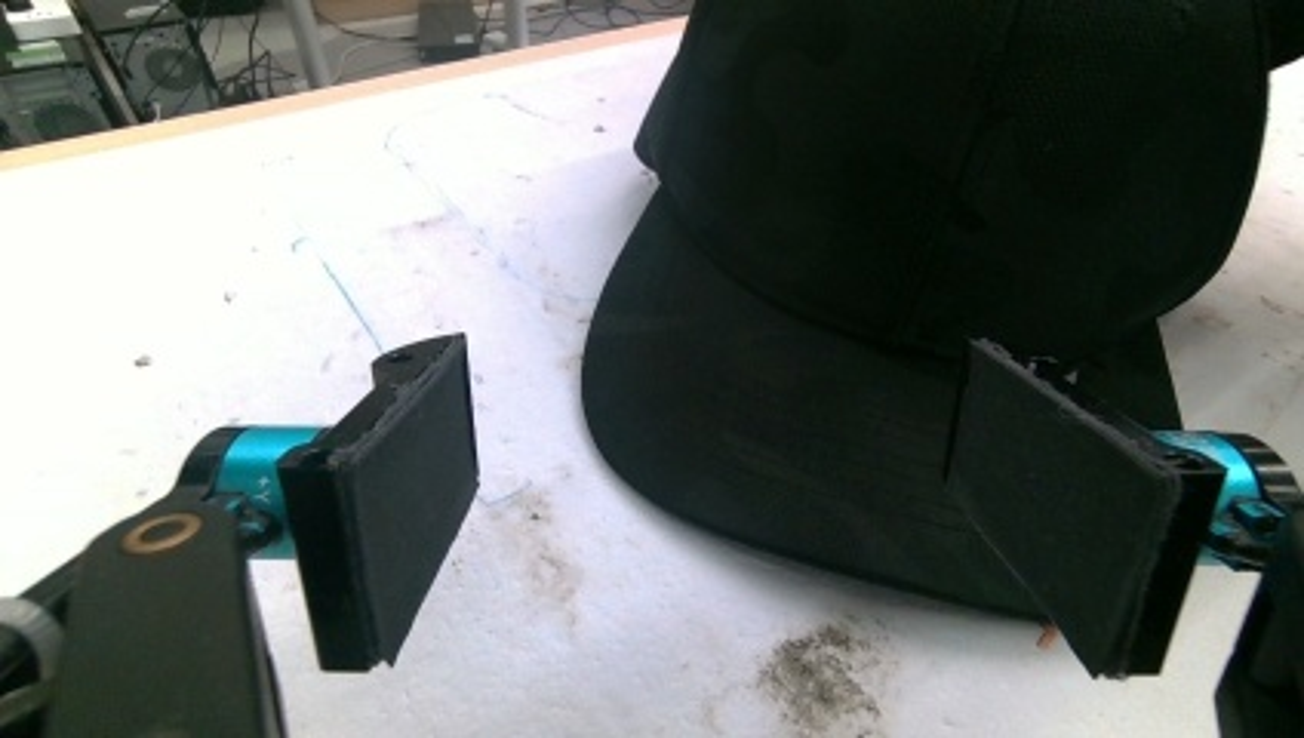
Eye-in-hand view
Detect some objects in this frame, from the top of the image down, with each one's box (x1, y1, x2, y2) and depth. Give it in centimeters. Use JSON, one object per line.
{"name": "black baseball cap", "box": [581, 0, 1304, 615], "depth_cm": 21.7}
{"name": "black computer tower", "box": [77, 0, 218, 123], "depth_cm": 132.1}
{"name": "black computer tower", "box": [0, 37, 129, 151], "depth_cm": 107.6}

